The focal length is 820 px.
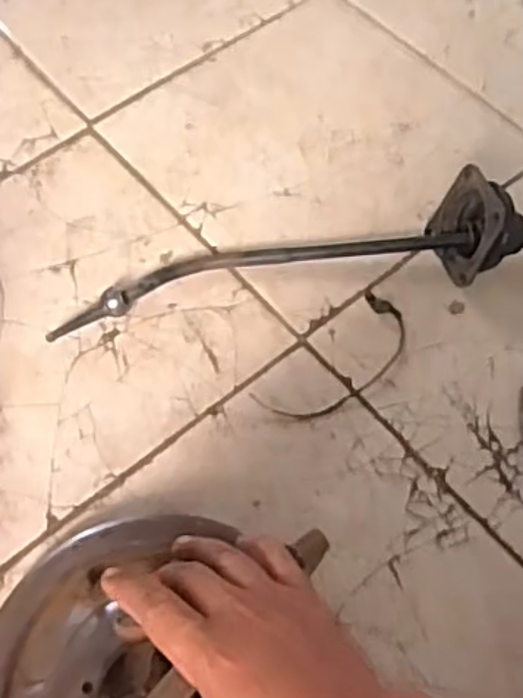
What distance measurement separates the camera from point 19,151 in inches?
39.01

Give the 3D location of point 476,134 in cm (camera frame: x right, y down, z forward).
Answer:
(26.1, -26.0, 99.3)

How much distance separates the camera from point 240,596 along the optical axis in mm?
420

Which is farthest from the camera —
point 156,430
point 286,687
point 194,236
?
point 194,236

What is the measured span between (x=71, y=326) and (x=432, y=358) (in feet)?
1.251

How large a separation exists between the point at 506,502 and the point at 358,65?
57.9cm

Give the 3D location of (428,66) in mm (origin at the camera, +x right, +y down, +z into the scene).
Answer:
(213, -361, 1046)

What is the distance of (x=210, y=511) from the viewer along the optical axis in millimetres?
789

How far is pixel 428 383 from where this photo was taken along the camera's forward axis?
0.847 meters

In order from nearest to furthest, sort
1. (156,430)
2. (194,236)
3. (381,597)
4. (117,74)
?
(381,597)
(156,430)
(194,236)
(117,74)

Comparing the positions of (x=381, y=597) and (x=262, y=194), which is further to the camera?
(x=262, y=194)

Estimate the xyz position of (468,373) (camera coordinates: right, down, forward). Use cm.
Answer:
(21.2, 2.5, 85.0)

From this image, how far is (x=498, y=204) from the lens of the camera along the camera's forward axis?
824mm

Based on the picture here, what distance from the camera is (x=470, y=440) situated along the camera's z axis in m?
0.817

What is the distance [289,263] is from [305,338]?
0.093 meters

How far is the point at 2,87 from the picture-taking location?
1.034m

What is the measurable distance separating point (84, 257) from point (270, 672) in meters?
0.627

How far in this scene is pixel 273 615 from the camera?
0.411m

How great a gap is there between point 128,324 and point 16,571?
272 millimetres

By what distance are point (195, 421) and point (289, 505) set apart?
0.126 m

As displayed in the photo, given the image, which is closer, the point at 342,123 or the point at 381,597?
the point at 381,597

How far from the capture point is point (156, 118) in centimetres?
101.3

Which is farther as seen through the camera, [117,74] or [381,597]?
[117,74]
